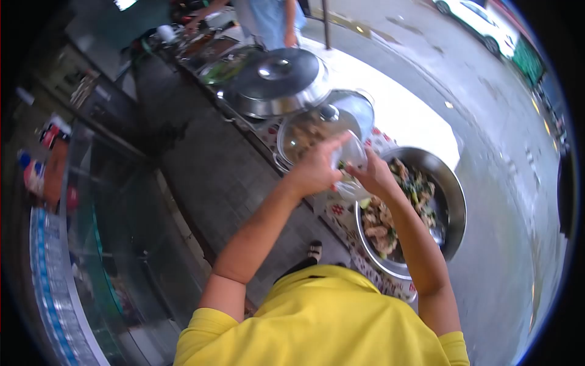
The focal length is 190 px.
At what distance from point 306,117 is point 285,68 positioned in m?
0.19

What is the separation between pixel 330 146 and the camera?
0.29 meters

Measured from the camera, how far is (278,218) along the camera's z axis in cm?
29.0

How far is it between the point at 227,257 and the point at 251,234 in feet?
0.20

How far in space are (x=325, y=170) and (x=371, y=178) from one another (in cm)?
10.8

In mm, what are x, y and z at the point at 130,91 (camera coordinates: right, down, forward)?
(-2498, -1590, 1918)

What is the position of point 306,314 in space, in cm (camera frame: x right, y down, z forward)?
(2.6, 15.3, 19.6)

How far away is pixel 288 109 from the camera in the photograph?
0.60 m

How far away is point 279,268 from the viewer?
1.27 m

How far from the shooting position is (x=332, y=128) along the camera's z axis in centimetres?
52.1

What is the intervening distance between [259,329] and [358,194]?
1.350ft

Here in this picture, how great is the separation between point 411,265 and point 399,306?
0.10 metres

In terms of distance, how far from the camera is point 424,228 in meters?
0.25

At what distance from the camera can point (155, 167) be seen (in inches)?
61.36

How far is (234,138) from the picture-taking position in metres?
1.68

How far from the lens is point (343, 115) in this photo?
20.01 inches

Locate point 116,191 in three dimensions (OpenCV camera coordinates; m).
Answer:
(-1.926, 0.018, 1.487)
